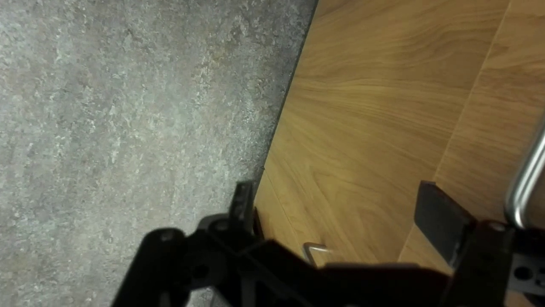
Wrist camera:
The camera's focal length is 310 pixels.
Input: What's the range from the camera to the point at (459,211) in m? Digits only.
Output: 0.127
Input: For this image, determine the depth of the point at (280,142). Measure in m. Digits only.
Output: 0.714
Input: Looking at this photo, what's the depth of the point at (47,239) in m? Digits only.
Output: 0.864
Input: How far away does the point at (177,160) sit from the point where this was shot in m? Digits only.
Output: 0.875
